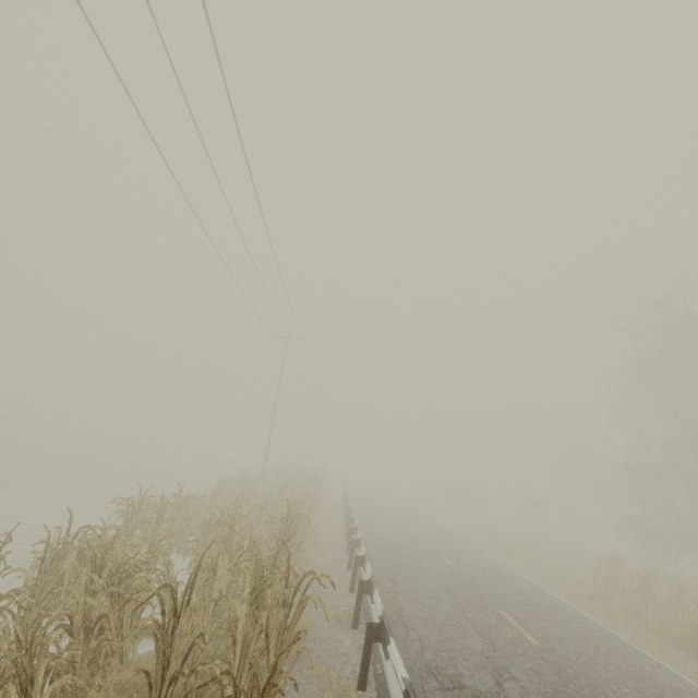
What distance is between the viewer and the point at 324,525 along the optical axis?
56.6 ft

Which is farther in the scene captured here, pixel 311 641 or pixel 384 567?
pixel 384 567

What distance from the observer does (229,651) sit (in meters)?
4.68

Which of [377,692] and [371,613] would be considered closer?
[377,692]

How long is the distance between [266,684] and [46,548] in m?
5.22

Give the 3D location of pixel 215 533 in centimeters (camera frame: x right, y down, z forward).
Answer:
(-348, 482, 910)

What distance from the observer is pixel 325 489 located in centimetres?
2886

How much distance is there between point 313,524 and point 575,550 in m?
21.3

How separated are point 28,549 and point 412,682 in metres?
10.3

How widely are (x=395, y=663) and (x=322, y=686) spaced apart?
153cm

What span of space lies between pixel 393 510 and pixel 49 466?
902 inches

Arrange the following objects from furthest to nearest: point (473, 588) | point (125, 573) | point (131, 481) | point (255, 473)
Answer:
point (255, 473)
point (131, 481)
point (473, 588)
point (125, 573)

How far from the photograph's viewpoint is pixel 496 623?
28.0 feet

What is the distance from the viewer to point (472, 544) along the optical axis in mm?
19688

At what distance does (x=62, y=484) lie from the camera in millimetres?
17219

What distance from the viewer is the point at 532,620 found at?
9.30 meters

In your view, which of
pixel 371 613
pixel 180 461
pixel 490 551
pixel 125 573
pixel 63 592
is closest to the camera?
pixel 125 573

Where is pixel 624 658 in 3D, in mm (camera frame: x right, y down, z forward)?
(6460, 7254, 8188)

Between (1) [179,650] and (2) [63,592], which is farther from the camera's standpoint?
(2) [63,592]
